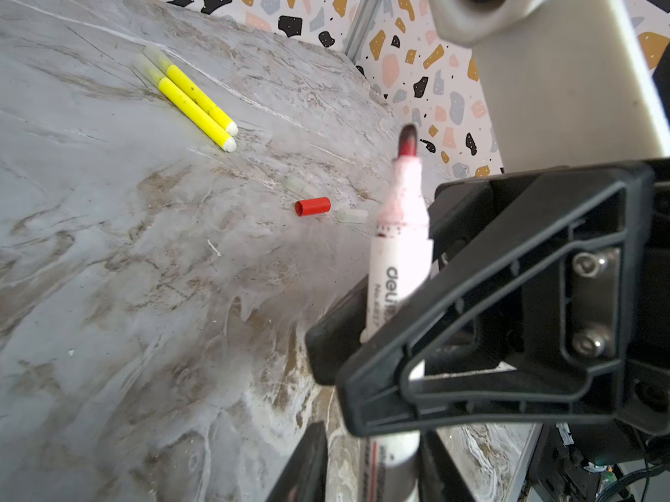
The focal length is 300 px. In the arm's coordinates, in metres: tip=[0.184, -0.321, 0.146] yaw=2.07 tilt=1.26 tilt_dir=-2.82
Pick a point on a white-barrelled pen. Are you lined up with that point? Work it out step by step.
White-barrelled pen: at (398, 247)
Where the gripper would land, going straight down: (371, 445)
Gap right in the picture ≈ -0.021 m, after correcting for the viewing angle (in raw pixels, the point is right of the landing spot)
Gap up in the picture ≈ 0.024 m
Picture right, in the arm's axes = (cos(yaw), sin(yaw)) = (cos(2.07), sin(2.07)) = (-0.479, 0.878)
Picture up, in the arm's axes = (-sin(yaw), cos(yaw)) = (-0.878, -0.479)
Move = gap right × picture right + gap up × picture up = -0.021 × (-0.479, 0.878) + 0.024 × (-0.878, -0.479) = (-0.011, -0.030) m
Target = tip + move = (0.184, -0.321) + (-0.011, -0.030) = (0.173, -0.351) m
Length of the move = √((-0.011)² + (-0.030)²) = 0.032 m
Lined up (within 0.02 m)? 0.032 ≥ 0.02, so no
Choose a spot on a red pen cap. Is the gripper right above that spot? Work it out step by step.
Red pen cap: at (312, 206)
Where the gripper would land, going straight down: (371, 445)
Gap right in the picture ≈ -0.006 m
Gap up in the picture ≈ 0.247 m
Picture right, in the arm's axes = (cos(yaw), sin(yaw)) = (cos(2.07), sin(2.07)) = (-0.479, 0.878)
Picture up, in the arm's axes = (-sin(yaw), cos(yaw)) = (-0.878, -0.479)
Move = gap right × picture right + gap up × picture up = -0.006 × (-0.479, 0.878) + 0.247 × (-0.878, -0.479) = (-0.214, -0.124) m
Target = tip + move = (0.184, -0.321) + (-0.214, -0.124) = (-0.030, -0.445) m
Length of the move = √((-0.214)² + (-0.124)²) = 0.247 m
Lined up (within 0.02 m)? 0.247 ≥ 0.02, so no
